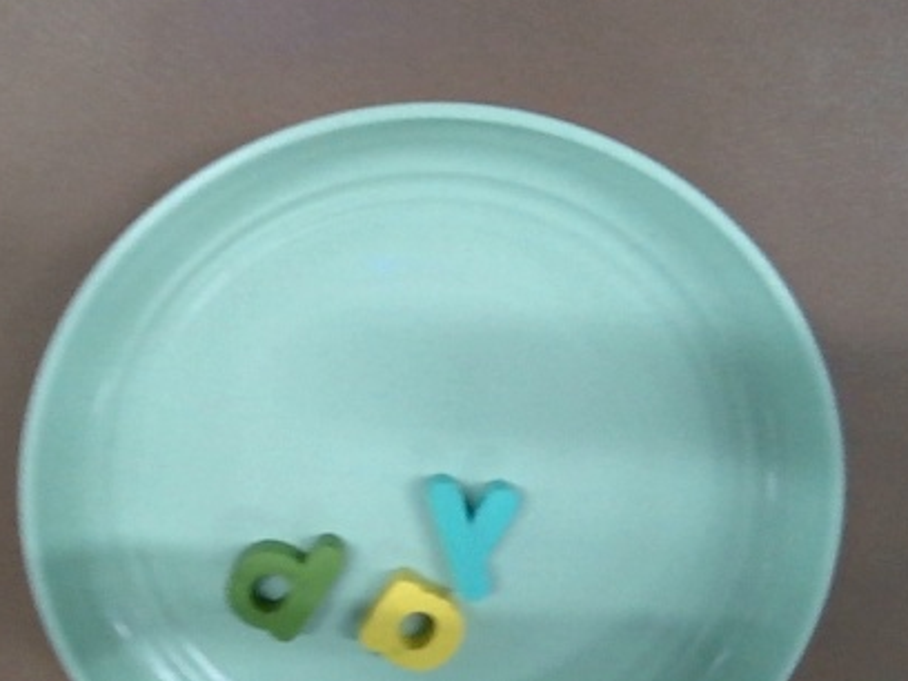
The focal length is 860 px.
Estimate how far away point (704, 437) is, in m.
0.22
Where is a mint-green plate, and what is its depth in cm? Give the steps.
Location: (390, 297)
Edge pixels: (21, 487), (842, 487)
Apparent size = 842 - 21 = 821 px
True size: about 19.5 cm
Depth = focal length * true size / apparent size = 860 * 19.5 / 821 = 20.4 cm
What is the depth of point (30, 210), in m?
0.21
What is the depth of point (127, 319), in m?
0.20
